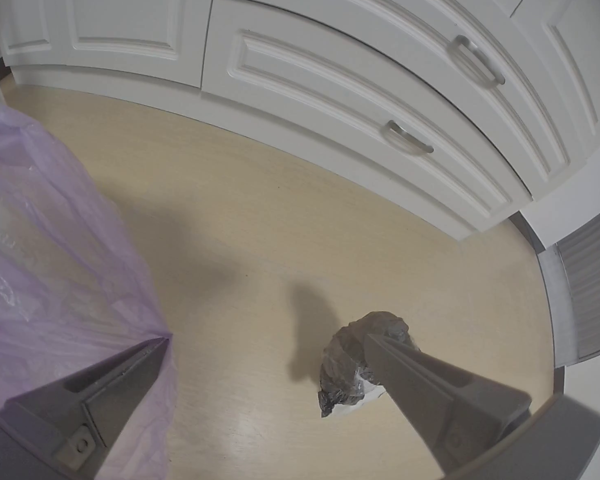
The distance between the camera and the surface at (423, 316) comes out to 0.406m.
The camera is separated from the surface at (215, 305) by 0.261m.
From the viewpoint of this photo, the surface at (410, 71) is 0.260m away.
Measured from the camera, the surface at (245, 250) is 0.314m away.
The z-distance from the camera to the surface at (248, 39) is 0.245m.
